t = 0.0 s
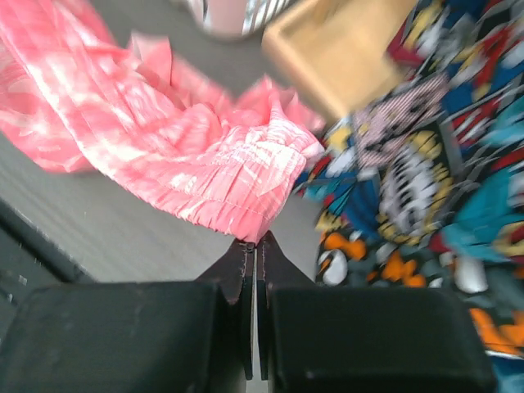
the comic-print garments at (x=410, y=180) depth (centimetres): 35.6
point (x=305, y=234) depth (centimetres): 49.7
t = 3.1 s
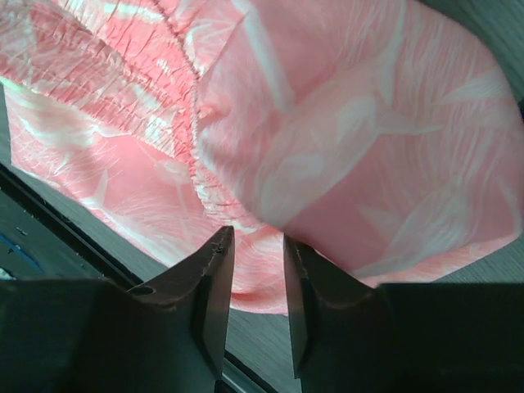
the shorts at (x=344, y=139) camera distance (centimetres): 11.5
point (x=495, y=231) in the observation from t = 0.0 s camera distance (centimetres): 23.5
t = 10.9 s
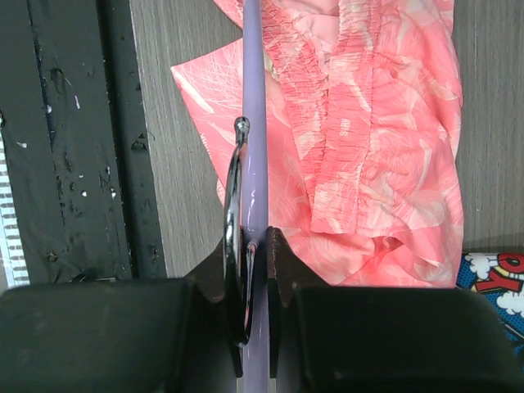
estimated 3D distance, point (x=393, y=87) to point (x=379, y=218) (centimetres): 12.2
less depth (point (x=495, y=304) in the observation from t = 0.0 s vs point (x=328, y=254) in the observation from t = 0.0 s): point (x=495, y=304) in the observation from t = 0.0 s
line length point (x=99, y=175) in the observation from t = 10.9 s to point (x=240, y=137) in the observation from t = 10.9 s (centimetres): 23.0
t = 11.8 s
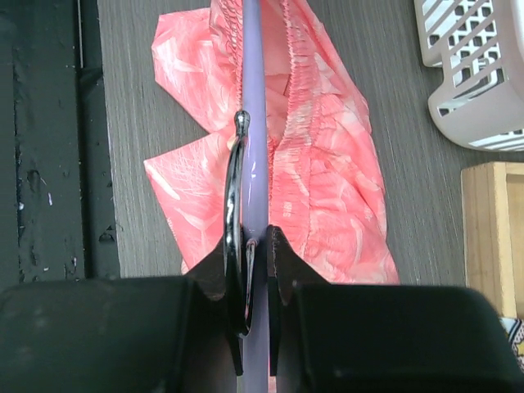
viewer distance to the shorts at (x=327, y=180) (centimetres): 35.3
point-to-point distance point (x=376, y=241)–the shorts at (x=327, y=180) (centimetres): 8.2
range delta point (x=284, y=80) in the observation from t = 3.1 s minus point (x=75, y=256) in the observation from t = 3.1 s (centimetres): -19.6
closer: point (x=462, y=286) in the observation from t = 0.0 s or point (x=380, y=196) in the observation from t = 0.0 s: point (x=462, y=286) in the observation from t = 0.0 s
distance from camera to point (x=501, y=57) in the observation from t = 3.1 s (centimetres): 15.5
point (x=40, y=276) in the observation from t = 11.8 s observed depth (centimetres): 32.0
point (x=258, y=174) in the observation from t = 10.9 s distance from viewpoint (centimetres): 14.7
